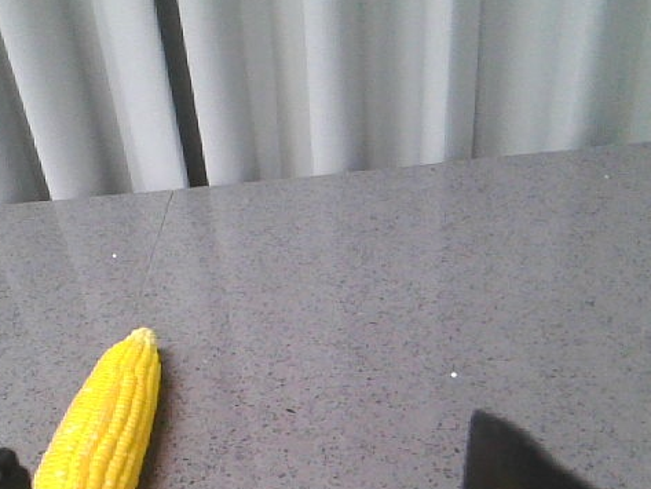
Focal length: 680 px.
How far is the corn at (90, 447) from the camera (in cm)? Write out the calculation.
Real size ≈ 4.8 cm
Opposite edges: (53, 436), (140, 463)
Apparent size = sqrt((140 - 53)^2 + (463 - 436)^2) = 91 px
Distance from the camera = focal length * real size / apparent size = 680 * 4.8 / 91 = 35.9 cm
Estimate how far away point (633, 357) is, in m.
0.424
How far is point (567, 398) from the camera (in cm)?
40.2
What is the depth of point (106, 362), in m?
0.416
